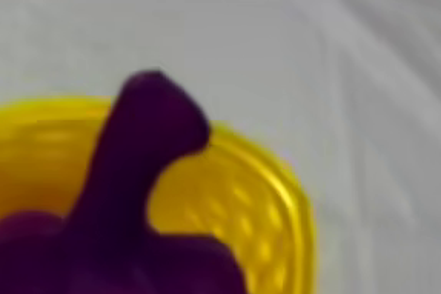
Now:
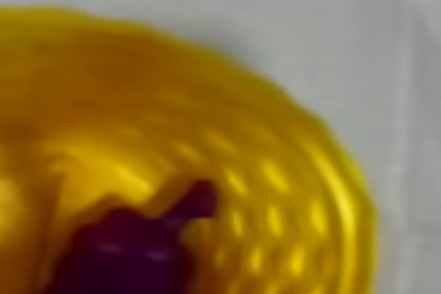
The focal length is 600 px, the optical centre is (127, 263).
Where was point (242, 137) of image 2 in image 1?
[210, 168]
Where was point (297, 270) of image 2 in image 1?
[266, 256]
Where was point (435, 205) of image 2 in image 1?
[381, 198]
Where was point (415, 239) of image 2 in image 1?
[369, 227]
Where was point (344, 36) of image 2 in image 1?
[285, 78]
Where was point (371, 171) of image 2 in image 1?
[322, 180]
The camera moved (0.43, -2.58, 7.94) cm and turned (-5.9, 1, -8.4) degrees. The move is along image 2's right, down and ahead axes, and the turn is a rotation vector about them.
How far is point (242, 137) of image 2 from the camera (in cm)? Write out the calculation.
In image 1: (210, 168)
Lens distortion: small
Corrected for the turn = (210, 168) rotated by (5.9, -1, 8.4) degrees = (219, 117)
Parallax in x = 219 - 242 = -23 px
Pixels from centre = 219 - 127 = 92 px
Depth = (focal length * move right - pixels from centre * move ahead) / parallax = (600 * 0.43 - 92 * 7.94) / (-23) = (258 - 730.48) / (-23) = -472.48 / (-23) = 20.5 cm
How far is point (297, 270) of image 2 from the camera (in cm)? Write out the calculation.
In image 1: (266, 256)
Lens distortion: too large to triangulate
Depth by eye ~ 20.3 cm
